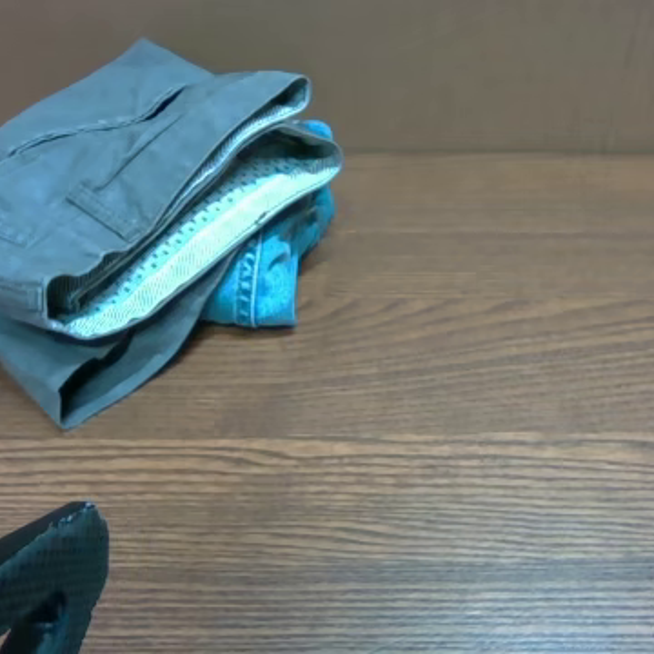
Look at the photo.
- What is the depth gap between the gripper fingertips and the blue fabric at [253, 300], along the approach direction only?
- 263 mm.
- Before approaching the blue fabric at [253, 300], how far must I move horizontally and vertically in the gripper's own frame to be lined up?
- It's 85 mm left and 72 mm down.
